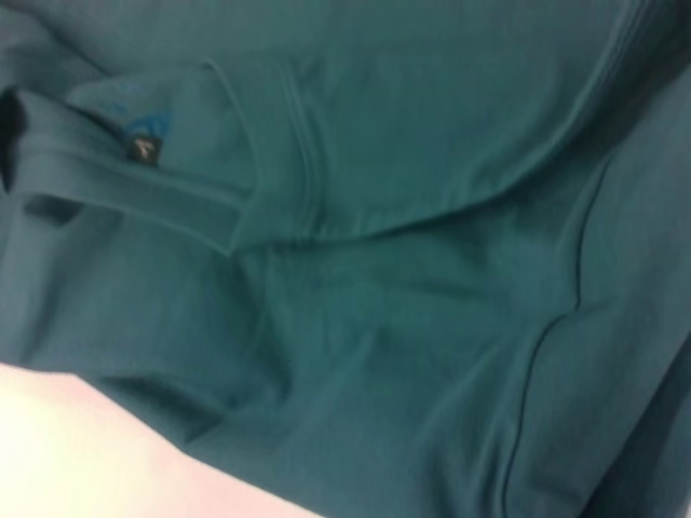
Prompt: Estimate how far point (61, 469) lies from point (53, 444) in the physical scene. I need it in millimeters. Roughly is fine.
Response: 13 mm

Prompt: Estimate how far point (56, 500) lies from point (29, 478) in the physical scene. I need it in millimeters. Roughly is fine.
Response: 22 mm

Prompt: Estimate how far point (107, 42) lies from point (348, 44) in the physical scene. I need it in millimeters. Roughly is fine.
Response: 144 mm

Prompt: Camera distance of point (29, 478) (millimeters)? Roughly is fine.
Response: 319 mm

Prompt: At what distance from the camera does point (107, 42) appear (millimeters)? Roughly is fine.
Response: 346 mm

Prompt: Nearer to camera: point (348, 44), or point (107, 16)?
Response: point (348, 44)

Prompt: I'd like the distance from the camera to point (61, 469). I need it in millimeters. Roughly is fine.
Response: 311 mm

